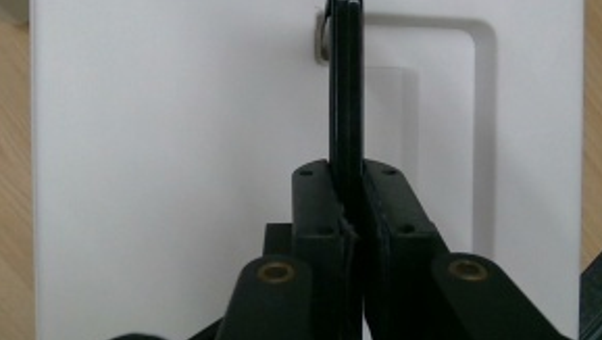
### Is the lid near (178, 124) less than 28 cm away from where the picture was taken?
yes

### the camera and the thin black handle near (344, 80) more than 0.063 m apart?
yes

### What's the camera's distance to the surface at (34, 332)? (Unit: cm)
approx. 28.2 cm

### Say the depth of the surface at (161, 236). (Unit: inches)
approx. 4.9 in

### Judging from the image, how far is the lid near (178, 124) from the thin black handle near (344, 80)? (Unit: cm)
approx. 5.1 cm

